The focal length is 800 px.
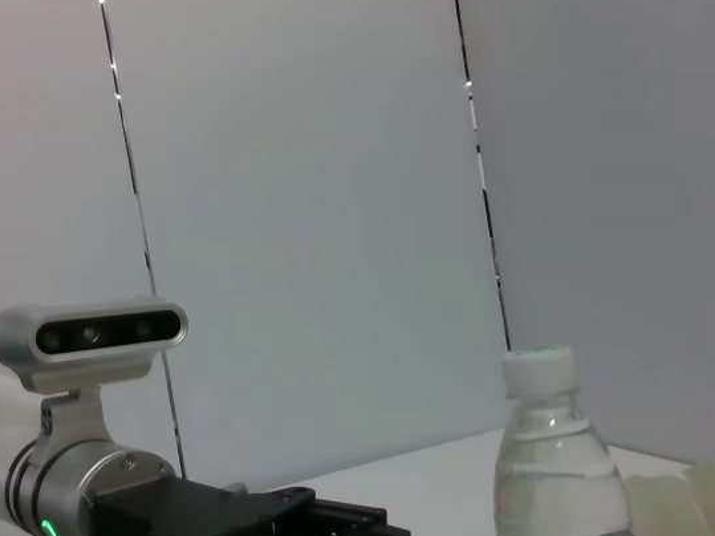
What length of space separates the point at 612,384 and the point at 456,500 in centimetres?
21.7

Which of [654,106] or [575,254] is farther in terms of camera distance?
[575,254]

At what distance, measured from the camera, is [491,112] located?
0.96 m

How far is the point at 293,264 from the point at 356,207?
10.2 centimetres

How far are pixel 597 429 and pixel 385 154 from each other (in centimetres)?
39.1

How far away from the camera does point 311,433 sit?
914mm

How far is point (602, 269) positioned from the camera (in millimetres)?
825

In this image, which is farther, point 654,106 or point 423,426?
point 423,426

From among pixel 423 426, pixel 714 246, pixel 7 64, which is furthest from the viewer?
pixel 423 426

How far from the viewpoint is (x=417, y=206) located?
0.97 metres

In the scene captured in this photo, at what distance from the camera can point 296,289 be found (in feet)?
3.00

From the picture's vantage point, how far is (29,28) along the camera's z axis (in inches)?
32.56

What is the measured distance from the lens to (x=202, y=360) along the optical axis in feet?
2.88

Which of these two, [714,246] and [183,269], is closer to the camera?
[714,246]

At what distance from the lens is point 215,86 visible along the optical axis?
0.89 metres

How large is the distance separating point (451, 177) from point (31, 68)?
0.48 metres

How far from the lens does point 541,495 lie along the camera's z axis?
1.181 ft

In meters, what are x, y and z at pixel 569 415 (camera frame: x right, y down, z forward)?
(0.096, 0.067, 0.367)

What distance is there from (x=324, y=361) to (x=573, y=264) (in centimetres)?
29.7

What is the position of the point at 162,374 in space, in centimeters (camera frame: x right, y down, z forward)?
(-21.0, 11.5, 86.3)

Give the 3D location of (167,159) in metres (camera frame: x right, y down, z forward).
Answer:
(-0.205, -0.117, 0.869)

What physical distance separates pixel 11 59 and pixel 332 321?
17.16 inches

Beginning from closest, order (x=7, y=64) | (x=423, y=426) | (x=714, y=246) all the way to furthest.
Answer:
(x=714, y=246)
(x=7, y=64)
(x=423, y=426)
